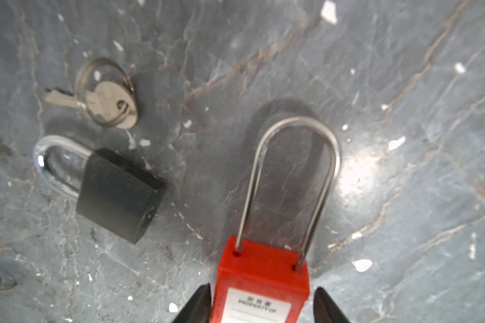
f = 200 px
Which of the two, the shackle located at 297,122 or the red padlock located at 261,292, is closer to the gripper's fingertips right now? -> red padlock
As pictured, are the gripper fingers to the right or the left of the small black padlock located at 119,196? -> right
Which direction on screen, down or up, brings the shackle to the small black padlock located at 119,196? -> down
